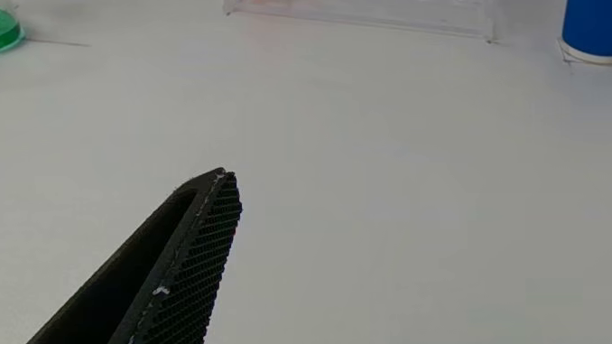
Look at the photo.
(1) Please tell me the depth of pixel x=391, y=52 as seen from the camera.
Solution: It's 481 mm away.
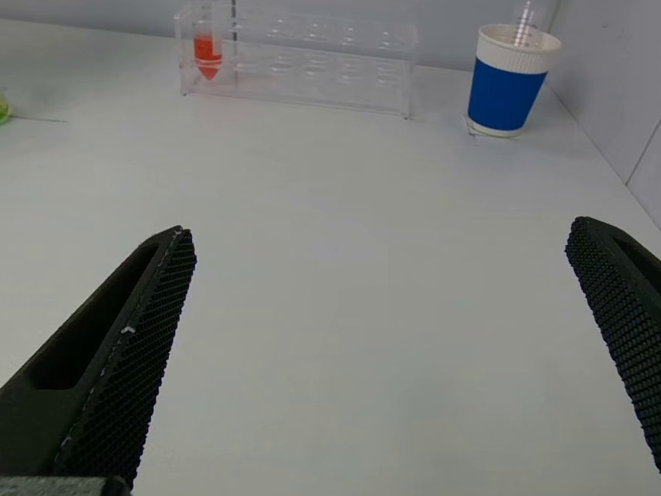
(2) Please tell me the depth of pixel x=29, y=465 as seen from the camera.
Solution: It's 66 mm away.
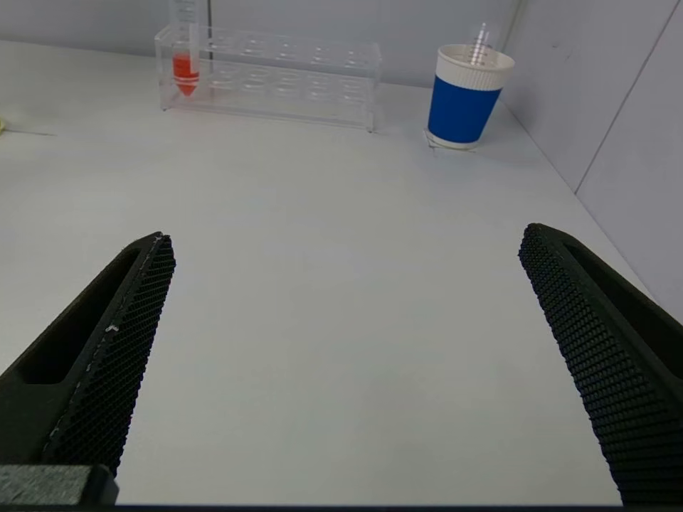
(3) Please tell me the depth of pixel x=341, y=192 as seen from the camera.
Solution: It's 411 mm away.
